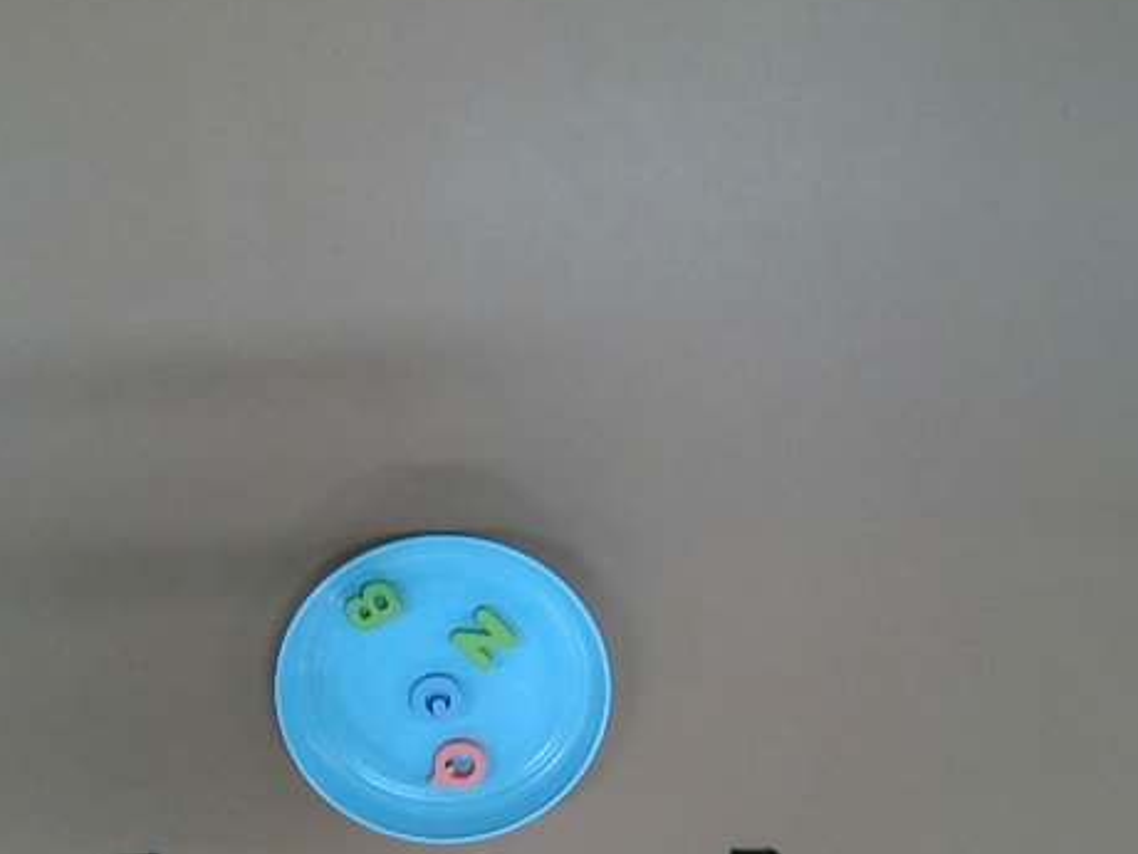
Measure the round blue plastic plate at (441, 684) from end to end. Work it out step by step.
Physical span ≈ 19.6 cm
Opposite edges: (275, 689), (609, 689)
Span in the image = 609 − 275 = 334 px
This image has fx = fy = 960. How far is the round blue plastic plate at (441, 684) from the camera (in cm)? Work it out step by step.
Depth = focal length × physical span ÷ span in the image = 960 × 19.6 ÷ 334 = 56.3 cm
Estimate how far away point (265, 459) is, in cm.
54.9
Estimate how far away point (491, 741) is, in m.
0.592
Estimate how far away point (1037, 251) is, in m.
0.535
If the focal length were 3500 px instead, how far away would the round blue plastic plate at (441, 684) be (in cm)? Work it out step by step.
Depth = focal length × physical span ÷ span in the image = 3500 × 19.6 ÷ 334 = 205.4 cm
